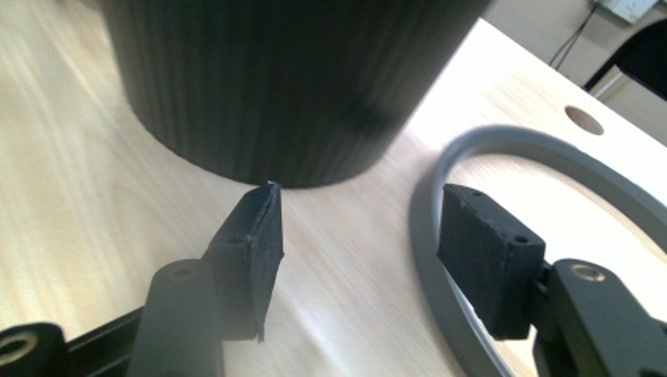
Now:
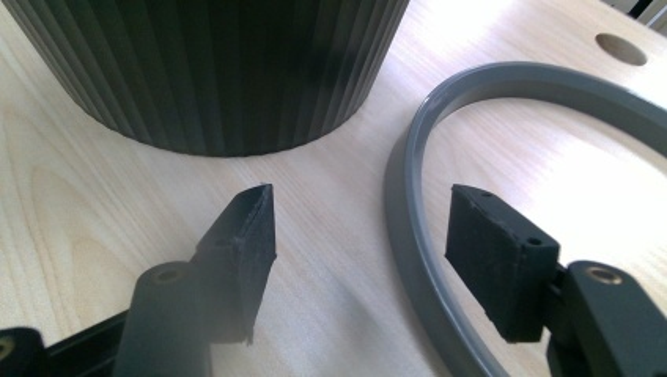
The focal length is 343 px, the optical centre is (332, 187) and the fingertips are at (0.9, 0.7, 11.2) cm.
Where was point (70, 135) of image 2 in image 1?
[142, 158]
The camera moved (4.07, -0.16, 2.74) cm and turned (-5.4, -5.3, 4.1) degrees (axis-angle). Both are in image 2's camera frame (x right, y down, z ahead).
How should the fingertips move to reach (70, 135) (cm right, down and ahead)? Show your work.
In image 1: (142, 158)
Lens distortion: small
Corrected for the turn = (142, 158) rotated by (5.4, 5.3, -4.1) degrees = (177, 139)
Disparity in x = 177 − 70 = 107 px
Pixels from centre = 177 − 332 = -155 px
Depth = (focal length × move right − pixels from centre × move ahead) / disparity = (343 × 4.07 − (-155) × 2.74) / 107 = (1396.01 − (-424.7)) / 107 = 1820.71 / 107 = 17.0 cm
Right of the camera ≈ -13.2 cm
Down from the camera ≈ -2.6 cm
From the fingertips = (right, down, depth) − fingertips = (-13.2, -2.6, 17.0) − (0.9, 0.7, 11.2) = (-14.1, -3.3, 5.8) cm
Would closing now pinch that exact spot? no
